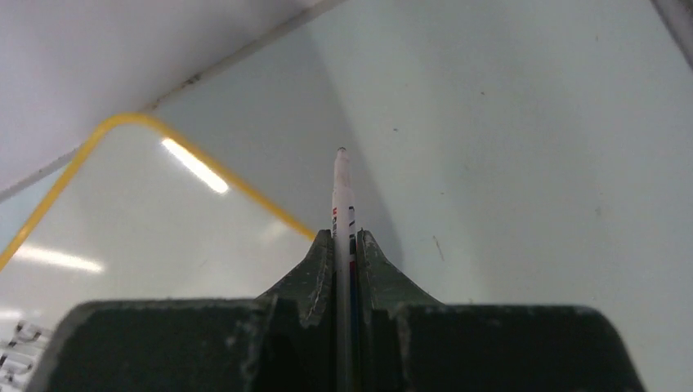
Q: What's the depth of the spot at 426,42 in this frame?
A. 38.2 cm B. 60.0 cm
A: A. 38.2 cm
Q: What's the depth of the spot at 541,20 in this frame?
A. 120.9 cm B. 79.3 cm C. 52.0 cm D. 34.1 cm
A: D. 34.1 cm
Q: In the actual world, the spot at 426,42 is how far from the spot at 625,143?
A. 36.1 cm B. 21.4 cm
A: B. 21.4 cm
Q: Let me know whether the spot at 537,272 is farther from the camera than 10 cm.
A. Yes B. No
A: A. Yes
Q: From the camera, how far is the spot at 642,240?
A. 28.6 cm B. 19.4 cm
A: A. 28.6 cm
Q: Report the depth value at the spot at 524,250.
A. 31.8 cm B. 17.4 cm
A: A. 31.8 cm
